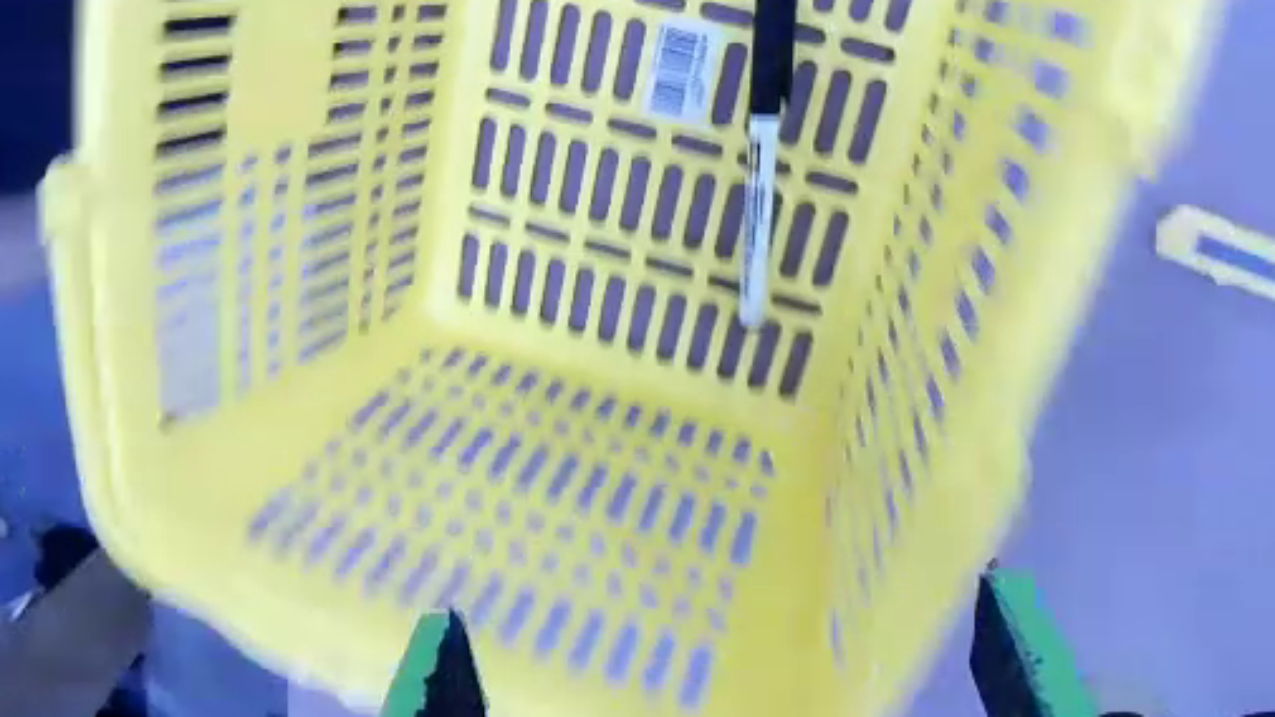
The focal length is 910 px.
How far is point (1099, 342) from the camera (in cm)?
35.4
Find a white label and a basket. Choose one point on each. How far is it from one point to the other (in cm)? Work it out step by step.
White label: pixel (680, 92), depth ≈ 35.2 cm
Basket: pixel (395, 210), depth ≈ 36.8 cm
Difference in the image plane ≈ 12.7 cm
Depth difference = 36.8 − 35.2 = 1.6 cm
Straight-line distance = √(difference in the image plane² + depth difference²) = √(12.7² + 1.6²) = 12.8 cm
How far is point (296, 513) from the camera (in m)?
0.30
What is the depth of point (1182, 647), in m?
0.40
